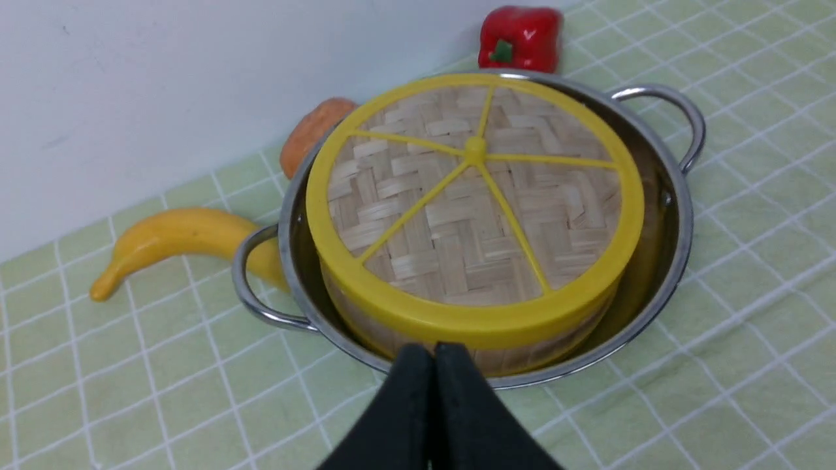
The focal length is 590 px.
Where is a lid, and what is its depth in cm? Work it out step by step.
Position in the image: (474, 201)
Opposite edges: (307, 192), (640, 226)
Size in the image = √((640 − 307)² + (226 − 192)²) = 335 px
Physical size ≈ 19.9 cm
Distance = focal length × physical size / size in the image = 590 × 19.9 / 335 = 35.0 cm
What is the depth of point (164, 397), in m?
0.394
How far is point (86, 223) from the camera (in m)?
0.511
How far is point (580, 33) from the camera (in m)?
0.599
